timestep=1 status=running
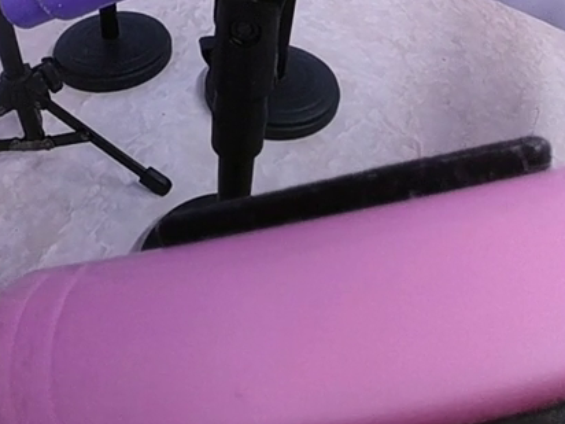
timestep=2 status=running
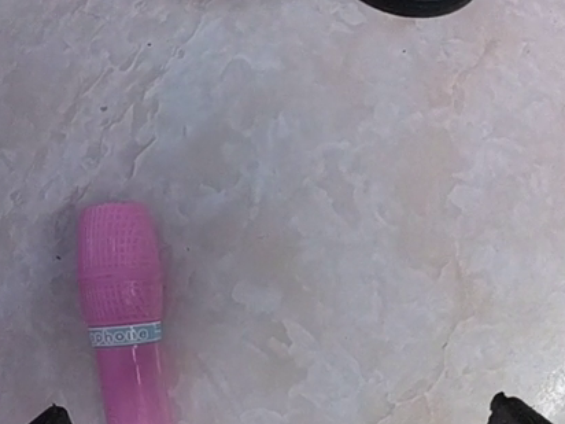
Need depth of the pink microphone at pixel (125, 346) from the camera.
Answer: about 0.219 meters
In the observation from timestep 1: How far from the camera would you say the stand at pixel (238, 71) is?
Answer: about 0.163 meters
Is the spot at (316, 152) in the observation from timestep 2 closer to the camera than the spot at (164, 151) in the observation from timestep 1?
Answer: yes
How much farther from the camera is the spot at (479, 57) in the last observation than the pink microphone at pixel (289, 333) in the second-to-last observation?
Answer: 0.216 meters
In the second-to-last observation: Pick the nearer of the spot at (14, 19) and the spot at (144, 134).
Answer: the spot at (14, 19)
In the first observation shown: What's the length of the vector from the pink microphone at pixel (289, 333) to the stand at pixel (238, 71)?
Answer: about 0.125 meters
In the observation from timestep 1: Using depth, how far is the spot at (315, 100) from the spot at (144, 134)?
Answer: about 0.139 meters
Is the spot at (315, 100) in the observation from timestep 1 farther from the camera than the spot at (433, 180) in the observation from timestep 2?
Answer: yes
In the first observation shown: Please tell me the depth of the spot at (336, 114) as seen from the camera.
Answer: about 0.402 meters
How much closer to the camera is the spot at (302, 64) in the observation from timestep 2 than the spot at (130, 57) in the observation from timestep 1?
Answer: 0.114 meters
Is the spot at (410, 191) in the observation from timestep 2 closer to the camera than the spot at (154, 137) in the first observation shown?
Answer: yes
